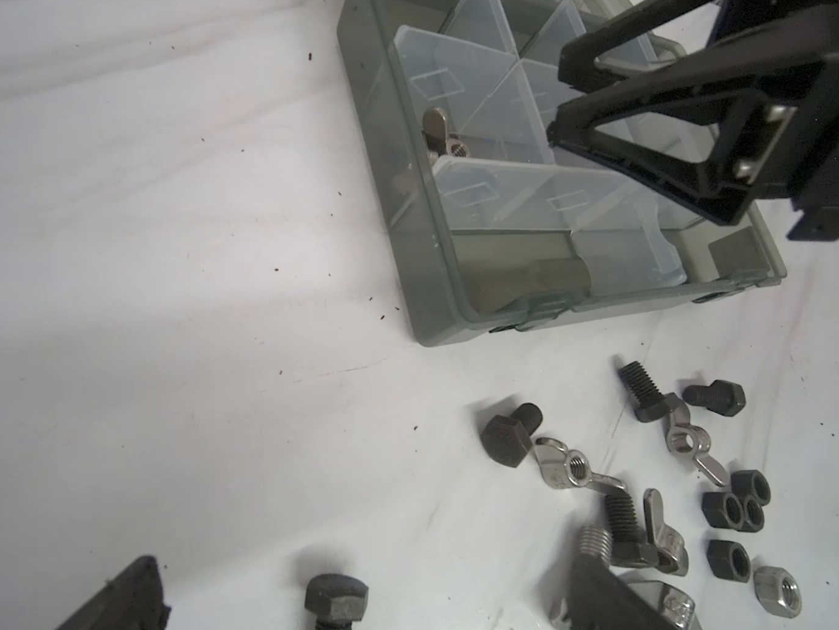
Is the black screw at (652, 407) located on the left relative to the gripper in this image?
No.

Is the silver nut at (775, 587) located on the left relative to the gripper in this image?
No.

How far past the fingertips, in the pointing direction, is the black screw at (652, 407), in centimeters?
Around 14.7 cm.

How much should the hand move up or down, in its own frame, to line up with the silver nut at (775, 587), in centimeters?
15.5 cm down.

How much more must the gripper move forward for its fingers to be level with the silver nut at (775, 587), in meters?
Around 0.102 m.

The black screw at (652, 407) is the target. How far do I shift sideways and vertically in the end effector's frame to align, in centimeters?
17.9 cm to the right, 5.9 cm down.

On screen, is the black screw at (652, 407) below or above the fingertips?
Above.

